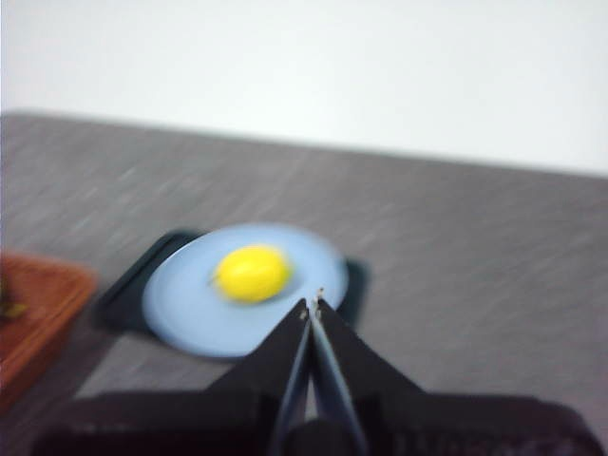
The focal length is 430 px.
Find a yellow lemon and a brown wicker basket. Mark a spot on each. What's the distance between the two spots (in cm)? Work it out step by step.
Yellow lemon: pixel (252, 273), depth ≈ 43.0 cm
Brown wicker basket: pixel (53, 289), depth ≈ 42.3 cm
Offset in the image plane ≈ 19.4 cm
Depth offset = 43.0 − 42.3 = 0.7 cm
Straight-line distance = √(offset in the image plane² + depth offset²) = √(19.4² + 0.7²) = 19.4 cm
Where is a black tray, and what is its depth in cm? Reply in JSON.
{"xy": [117, 313], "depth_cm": 45.0}
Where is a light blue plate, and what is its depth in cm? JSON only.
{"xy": [186, 313], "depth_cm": 44.4}
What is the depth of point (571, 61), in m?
0.660
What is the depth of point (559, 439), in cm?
5.3
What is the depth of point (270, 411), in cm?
6.7
